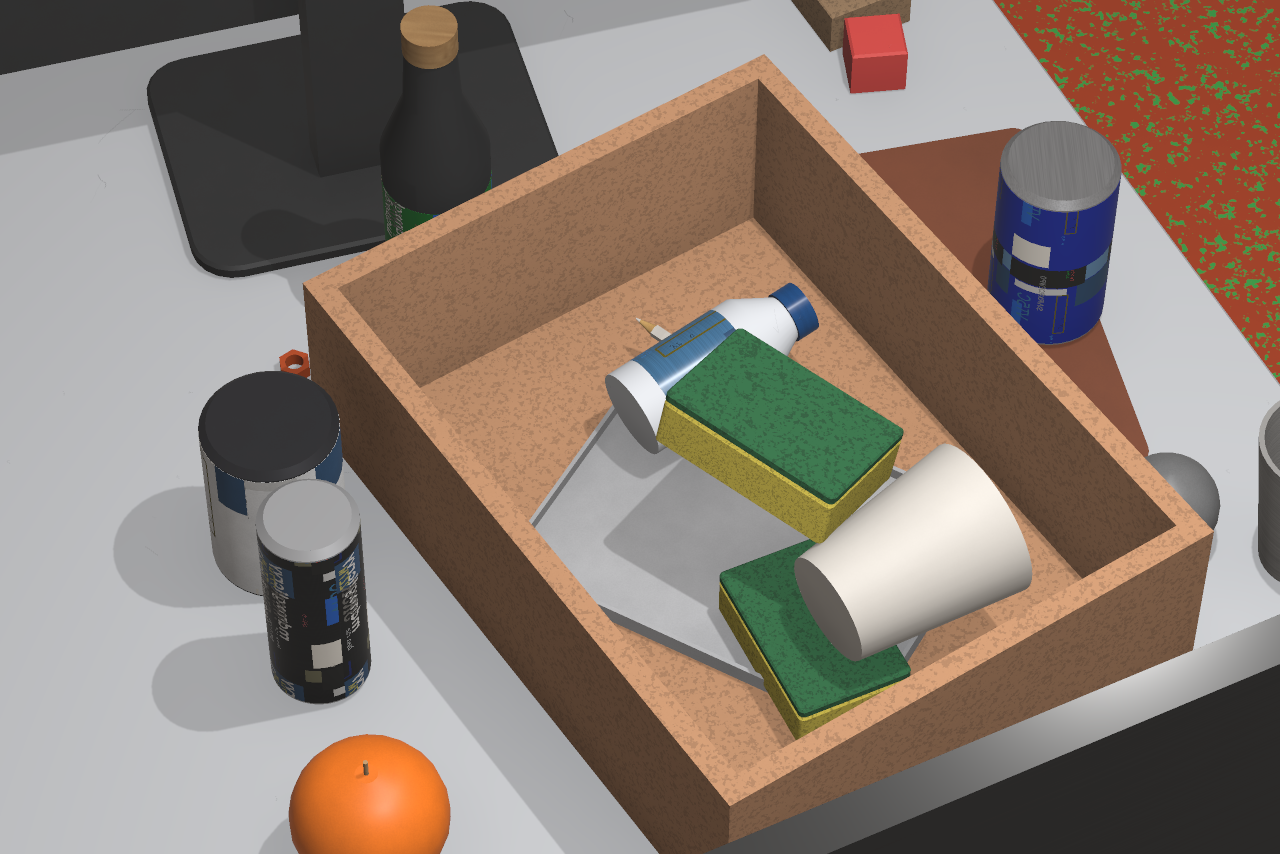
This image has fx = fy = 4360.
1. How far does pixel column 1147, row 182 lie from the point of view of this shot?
~3.36m
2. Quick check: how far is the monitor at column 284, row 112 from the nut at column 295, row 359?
~0.18m
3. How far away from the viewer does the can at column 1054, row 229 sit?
~2.37m
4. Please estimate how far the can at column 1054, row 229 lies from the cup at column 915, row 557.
~0.24m
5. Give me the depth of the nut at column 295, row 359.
~2.44m
